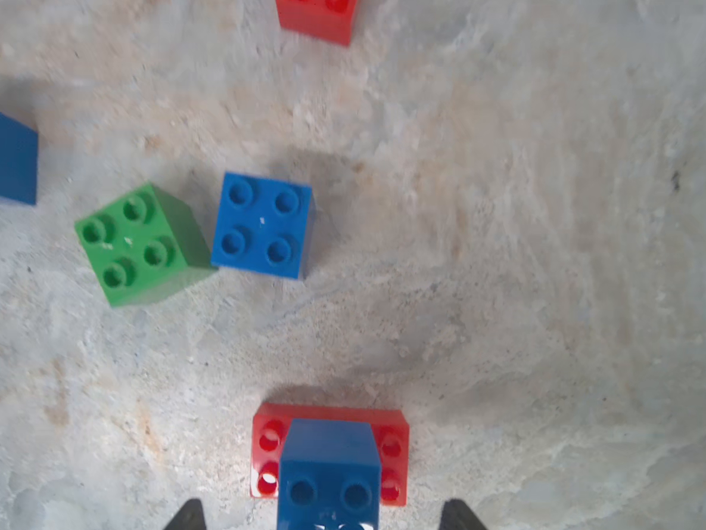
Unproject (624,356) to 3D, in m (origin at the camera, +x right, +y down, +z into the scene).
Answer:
(0.119, 0.038, 0.184)

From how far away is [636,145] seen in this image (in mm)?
187

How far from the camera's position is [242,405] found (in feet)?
0.574

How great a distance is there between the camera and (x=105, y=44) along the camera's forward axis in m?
0.177

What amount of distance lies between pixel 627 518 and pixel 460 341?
0.342ft

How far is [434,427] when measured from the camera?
0.179 m

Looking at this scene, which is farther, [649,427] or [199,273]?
[649,427]

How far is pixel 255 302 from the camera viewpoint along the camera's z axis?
0.580ft

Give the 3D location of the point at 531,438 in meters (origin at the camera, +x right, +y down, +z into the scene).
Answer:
(0.079, 0.072, 0.181)

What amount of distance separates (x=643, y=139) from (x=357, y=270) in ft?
0.448

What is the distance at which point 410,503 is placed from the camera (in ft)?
0.582

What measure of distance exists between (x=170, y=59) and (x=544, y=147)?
0.170 meters

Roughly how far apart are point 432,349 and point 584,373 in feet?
0.223

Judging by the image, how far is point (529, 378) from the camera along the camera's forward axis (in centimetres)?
18.2

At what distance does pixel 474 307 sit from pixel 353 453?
0.085 m

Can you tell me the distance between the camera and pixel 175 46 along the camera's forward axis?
0.587 ft

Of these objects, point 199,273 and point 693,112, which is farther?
point 693,112

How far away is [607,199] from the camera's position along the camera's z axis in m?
0.186

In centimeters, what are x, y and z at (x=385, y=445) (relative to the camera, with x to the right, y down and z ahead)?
(1.2, 6.7, 15.8)

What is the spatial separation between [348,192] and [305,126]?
3.3cm
